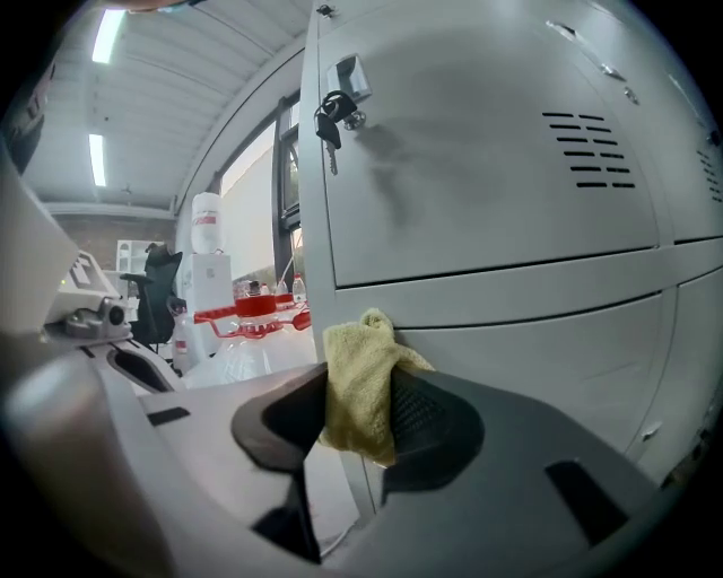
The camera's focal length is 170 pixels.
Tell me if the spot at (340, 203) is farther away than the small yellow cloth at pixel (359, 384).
Yes.
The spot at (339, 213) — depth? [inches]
Around 5.0 in.
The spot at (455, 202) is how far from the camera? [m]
Around 0.091 m.
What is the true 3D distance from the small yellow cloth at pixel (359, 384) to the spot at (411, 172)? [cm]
Around 13.4 cm.
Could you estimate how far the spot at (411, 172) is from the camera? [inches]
Around 4.0 in.
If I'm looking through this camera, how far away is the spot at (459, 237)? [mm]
Around 92 mm.
